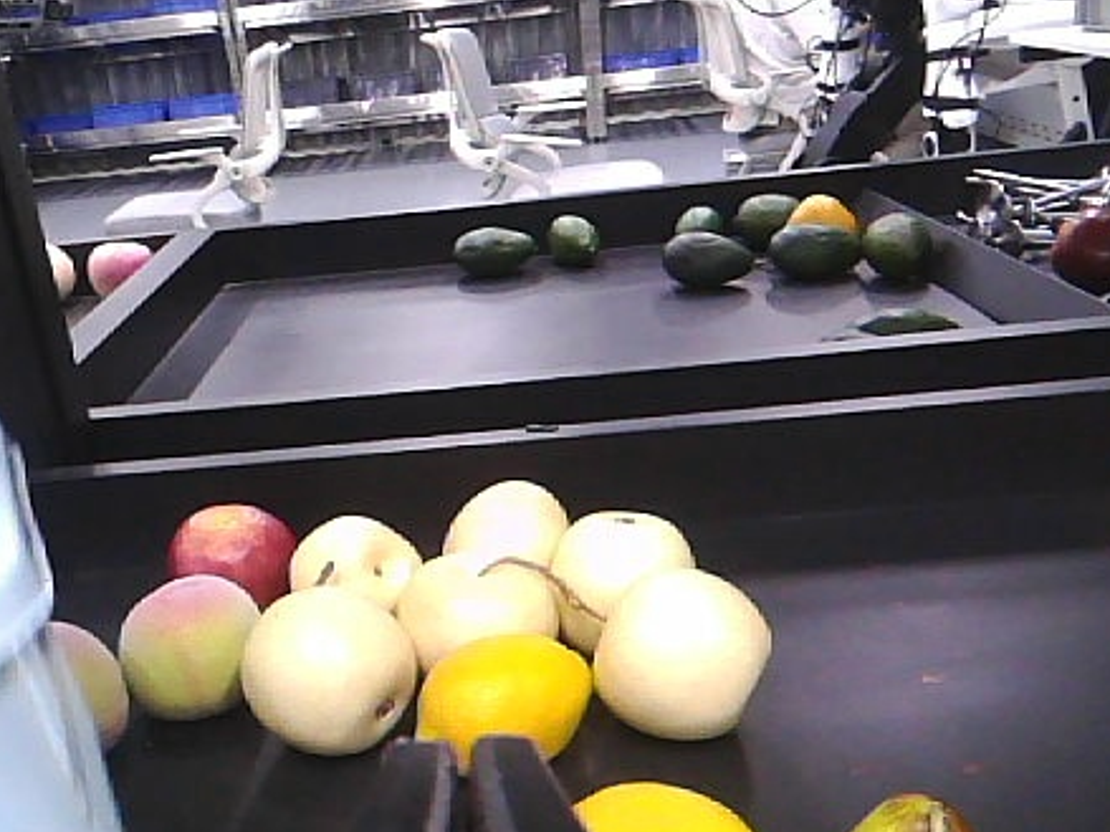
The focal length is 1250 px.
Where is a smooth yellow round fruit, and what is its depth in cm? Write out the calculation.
Pixel: (504, 684)
Endpoints: (418, 701), (587, 701)
Size in pixels = 587 - 418 = 169 px
Physical size ~ 8.0 cm
Depth = focal length * physical size / size in pixels = 1250 * 8.0 / 169 = 59.2 cm
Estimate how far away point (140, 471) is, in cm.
83.5
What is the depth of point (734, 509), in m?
0.828
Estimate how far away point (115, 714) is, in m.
0.639
